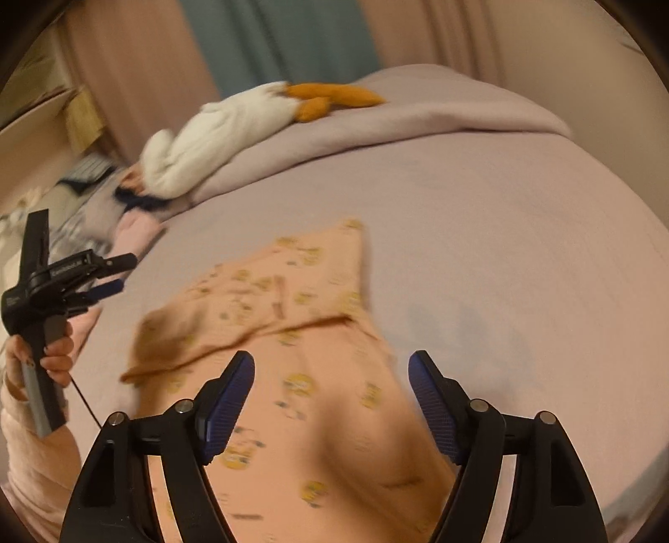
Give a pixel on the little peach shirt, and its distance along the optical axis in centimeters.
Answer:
(268,301), 31.0 centimeters

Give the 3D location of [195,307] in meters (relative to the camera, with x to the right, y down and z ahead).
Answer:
(-0.210, 0.051, 0.347)

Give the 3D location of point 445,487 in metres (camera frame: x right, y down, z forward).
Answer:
(0.083, 0.157, 0.126)

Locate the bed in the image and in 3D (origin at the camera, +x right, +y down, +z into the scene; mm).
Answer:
(523, 234), at (245, -52, 268)

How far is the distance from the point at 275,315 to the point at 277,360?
5.8 centimetres

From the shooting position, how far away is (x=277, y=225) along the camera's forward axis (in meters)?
0.438

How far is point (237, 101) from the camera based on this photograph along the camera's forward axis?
1.946 feet

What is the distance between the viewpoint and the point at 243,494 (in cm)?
15.6

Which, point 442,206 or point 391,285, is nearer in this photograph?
point 391,285

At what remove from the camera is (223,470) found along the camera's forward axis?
0.574ft

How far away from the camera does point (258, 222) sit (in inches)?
18.39

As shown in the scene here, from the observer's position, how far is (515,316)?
0.206 meters

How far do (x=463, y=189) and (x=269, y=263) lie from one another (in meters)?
0.318

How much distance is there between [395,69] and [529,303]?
1.224m

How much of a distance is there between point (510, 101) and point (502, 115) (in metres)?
0.099

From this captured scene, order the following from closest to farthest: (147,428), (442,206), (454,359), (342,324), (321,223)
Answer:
(147,428) → (454,359) → (342,324) → (442,206) → (321,223)

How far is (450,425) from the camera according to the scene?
0.064 m

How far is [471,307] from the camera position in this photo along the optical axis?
230mm

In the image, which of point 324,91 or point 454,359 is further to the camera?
point 324,91
